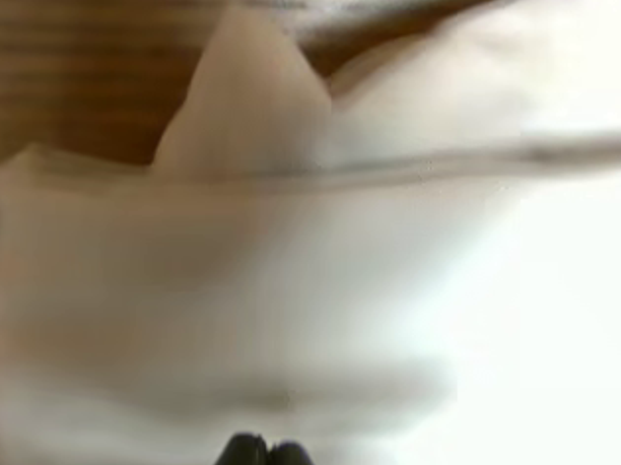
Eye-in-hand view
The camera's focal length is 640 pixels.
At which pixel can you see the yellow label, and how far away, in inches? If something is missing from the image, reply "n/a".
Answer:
n/a
